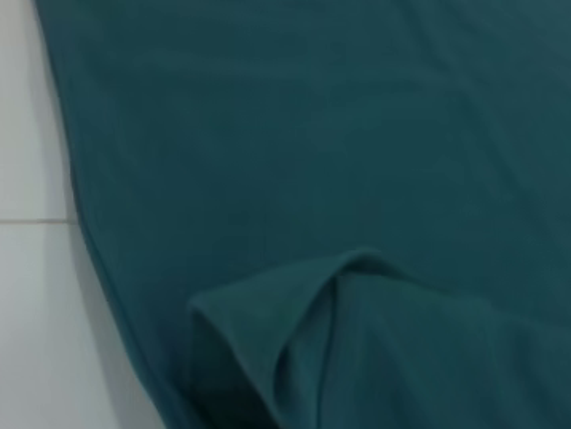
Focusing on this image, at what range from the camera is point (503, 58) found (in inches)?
18.04

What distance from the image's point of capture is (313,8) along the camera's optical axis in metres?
0.447

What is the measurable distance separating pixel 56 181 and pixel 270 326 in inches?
3.45

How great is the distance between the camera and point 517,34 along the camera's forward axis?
18.92 inches

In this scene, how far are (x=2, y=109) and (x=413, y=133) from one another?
0.519 ft

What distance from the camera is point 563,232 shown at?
36.6 cm

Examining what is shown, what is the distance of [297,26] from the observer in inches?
16.99

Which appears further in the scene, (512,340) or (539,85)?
(539,85)

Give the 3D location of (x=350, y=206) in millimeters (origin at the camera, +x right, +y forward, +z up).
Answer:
(23, 345, 3)

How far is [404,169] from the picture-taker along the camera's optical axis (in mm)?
371

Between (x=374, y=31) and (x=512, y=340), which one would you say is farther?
(x=374, y=31)

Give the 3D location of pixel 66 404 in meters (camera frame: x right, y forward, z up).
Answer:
(-0.057, 0.251, -0.050)

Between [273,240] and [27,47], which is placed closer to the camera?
[273,240]

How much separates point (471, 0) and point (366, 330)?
0.253 meters

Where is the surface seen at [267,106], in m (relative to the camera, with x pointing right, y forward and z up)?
(-0.007, 0.379, 0.042)

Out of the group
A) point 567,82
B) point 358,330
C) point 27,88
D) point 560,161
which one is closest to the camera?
point 358,330

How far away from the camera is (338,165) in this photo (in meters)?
0.363

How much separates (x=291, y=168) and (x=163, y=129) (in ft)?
0.157

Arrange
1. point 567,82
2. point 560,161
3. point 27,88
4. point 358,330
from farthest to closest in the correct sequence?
1. point 567,82
2. point 560,161
3. point 27,88
4. point 358,330

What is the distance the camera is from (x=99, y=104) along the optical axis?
351mm

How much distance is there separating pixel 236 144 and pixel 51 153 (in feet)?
0.221

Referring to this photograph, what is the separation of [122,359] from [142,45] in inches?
6.34

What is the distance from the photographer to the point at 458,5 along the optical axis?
487 millimetres
